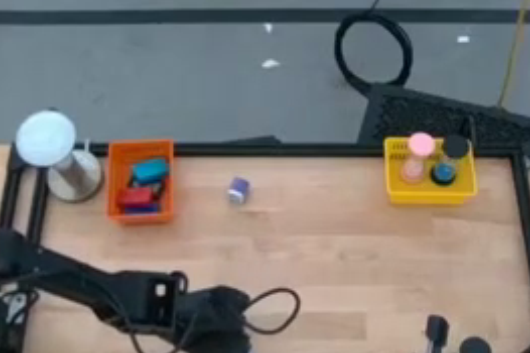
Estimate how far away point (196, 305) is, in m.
0.823
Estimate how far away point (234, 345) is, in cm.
89.6
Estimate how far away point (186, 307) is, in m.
0.832
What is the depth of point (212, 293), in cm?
82.8
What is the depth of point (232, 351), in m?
0.894
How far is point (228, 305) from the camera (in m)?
0.849
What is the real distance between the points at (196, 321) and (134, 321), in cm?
8.0
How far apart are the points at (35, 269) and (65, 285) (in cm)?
4.2
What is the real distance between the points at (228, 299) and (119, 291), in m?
0.143
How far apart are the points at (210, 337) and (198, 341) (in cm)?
1.8
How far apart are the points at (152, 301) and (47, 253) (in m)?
0.153
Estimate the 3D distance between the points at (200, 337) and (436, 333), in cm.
32.7
